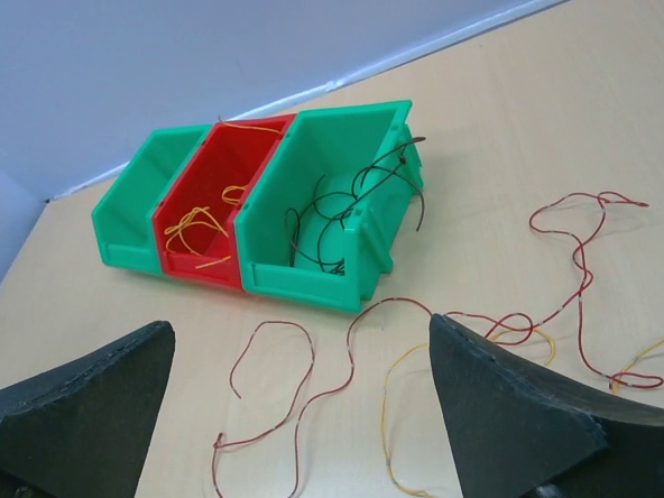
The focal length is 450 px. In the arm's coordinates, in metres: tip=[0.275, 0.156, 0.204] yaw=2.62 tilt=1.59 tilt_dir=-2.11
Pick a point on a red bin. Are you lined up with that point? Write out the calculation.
Red bin: pixel (214, 168)
Going straight down, the gripper lands at: (443, 478)
Gap right in the picture ≈ -0.171 m
Gap up in the picture ≈ 0.334 m
Picture right, in the arm's axes = (cos(yaw), sin(yaw)) = (cos(2.62), sin(2.62)) = (-0.867, 0.498)
Picture up, in the arm's axes = (-sin(yaw), cos(yaw)) = (-0.498, -0.867)
Move = gap right * picture right + gap up * picture up = -0.171 * (-0.867, 0.498) + 0.334 * (-0.498, -0.867) = (-0.018, -0.375) m
Goal = tip + move = (0.275, 0.156) + (-0.018, -0.375) = (0.257, -0.219) m
Distance to move = sqrt((-0.018)^2 + (-0.375)^2) = 0.375 m
Lined up (within 0.02 m)? 0.375 >= 0.02, so no
